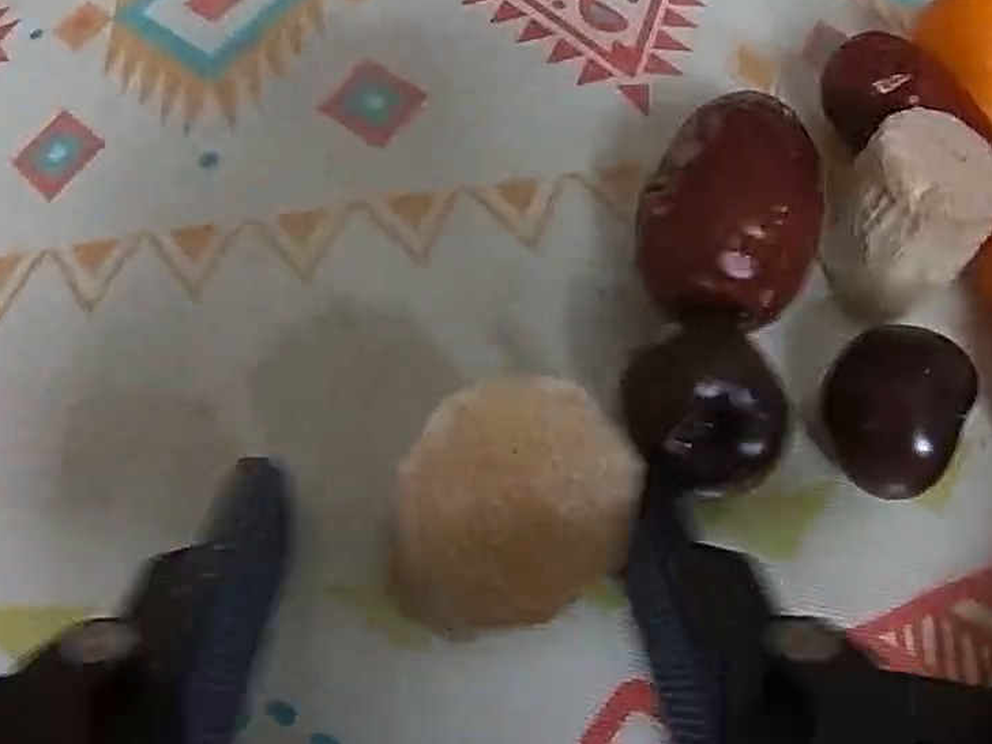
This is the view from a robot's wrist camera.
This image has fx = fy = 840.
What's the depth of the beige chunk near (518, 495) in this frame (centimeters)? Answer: 10.2
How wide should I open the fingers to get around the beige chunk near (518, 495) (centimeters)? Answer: 3.0
